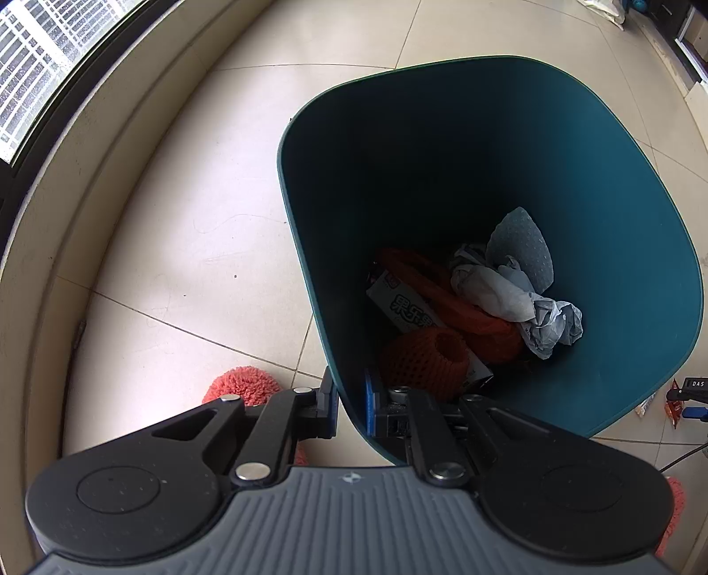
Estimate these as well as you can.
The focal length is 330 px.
- Quick one: depth of the raised beige ledge at (x=89, y=176)?
- 357 millimetres.
- Can you tell if pixel (x=339, y=74) is more than 700 millimetres away from the camera?
- No.
- How far from the camera would you say pixel (x=178, y=133) is?
- 484 millimetres.
- Camera-to-pixel (x=94, y=235) range?
- 399 millimetres.
- How much farther than pixel (x=117, y=408) is pixel (x=202, y=132) from the camera?
- 125 millimetres.
- What distance is there between pixel (x=178, y=133) and pixel (x=172, y=337)?
- 367 millimetres.
